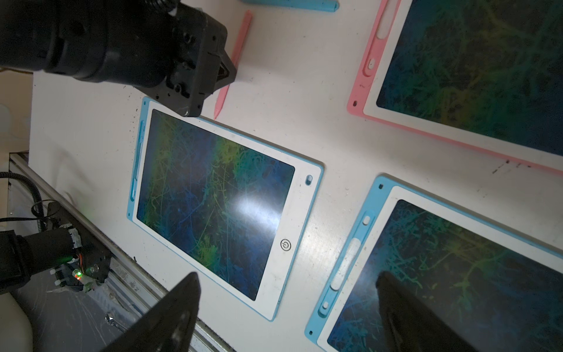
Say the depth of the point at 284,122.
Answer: 8.5 in
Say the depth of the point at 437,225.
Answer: 6.7 in
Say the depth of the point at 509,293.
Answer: 6.1 in
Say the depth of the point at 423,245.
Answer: 6.9 in
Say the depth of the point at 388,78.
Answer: 6.9 in
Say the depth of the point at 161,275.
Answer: 12.5 in
